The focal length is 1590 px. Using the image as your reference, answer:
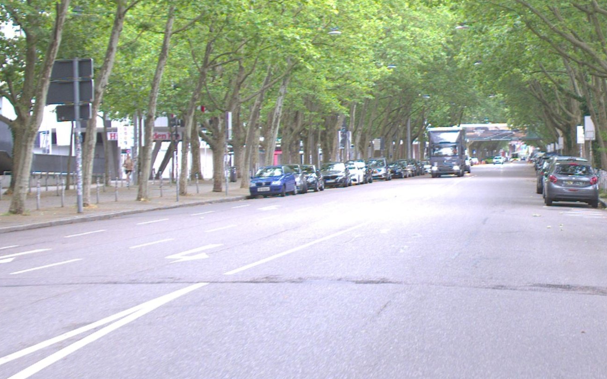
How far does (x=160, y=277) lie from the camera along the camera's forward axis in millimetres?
19771

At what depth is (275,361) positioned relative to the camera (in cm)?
1159

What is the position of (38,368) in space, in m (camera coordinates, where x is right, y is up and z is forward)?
(-1.84, -1.24, 11.18)

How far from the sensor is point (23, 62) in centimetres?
6673

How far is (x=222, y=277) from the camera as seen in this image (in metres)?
19.4

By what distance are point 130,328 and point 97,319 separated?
0.90 meters

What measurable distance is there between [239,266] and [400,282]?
3678 mm

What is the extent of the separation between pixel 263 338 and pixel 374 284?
5.37 m

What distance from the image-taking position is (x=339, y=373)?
35.8ft

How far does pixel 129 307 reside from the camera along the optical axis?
15455mm

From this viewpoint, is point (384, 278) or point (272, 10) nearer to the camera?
point (384, 278)

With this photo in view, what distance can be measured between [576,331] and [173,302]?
4.24 metres

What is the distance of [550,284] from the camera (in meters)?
18.8

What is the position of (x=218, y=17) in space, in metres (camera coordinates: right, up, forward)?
(-3.50, 7.00, 65.43)

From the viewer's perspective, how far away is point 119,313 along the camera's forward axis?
1489 centimetres

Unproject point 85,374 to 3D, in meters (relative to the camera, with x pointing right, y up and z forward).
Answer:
(-1.46, -1.24, 10.77)

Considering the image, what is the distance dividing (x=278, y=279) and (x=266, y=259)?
13.1 ft

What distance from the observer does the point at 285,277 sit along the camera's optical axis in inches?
763

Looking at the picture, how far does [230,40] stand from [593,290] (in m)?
48.2
